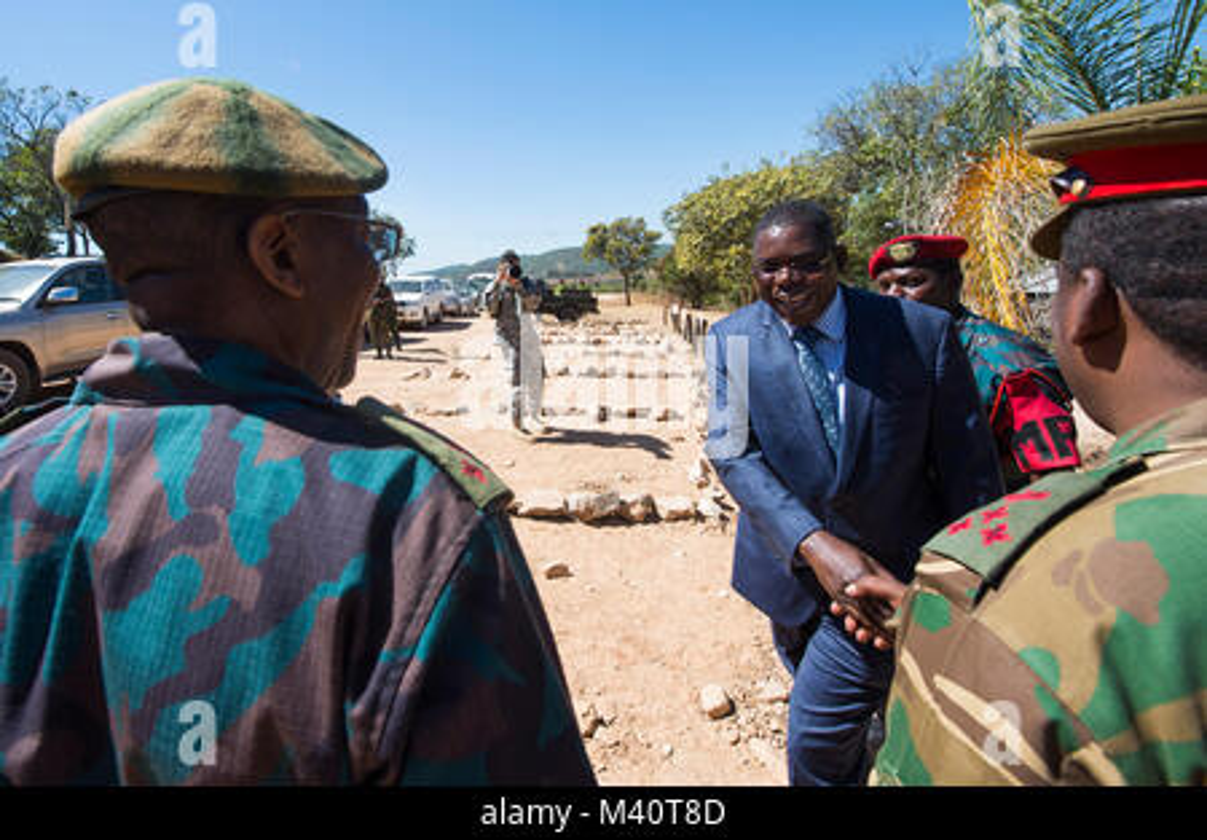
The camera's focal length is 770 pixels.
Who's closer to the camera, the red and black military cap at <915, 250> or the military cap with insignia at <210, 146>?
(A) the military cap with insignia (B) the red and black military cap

A

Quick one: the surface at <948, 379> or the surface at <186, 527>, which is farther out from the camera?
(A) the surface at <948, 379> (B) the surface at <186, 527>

A

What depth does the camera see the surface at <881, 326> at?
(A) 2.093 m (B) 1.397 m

B

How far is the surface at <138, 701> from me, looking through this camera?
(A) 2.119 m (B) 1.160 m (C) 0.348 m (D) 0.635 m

D

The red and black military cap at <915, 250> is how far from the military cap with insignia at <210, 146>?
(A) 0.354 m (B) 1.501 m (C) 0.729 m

B

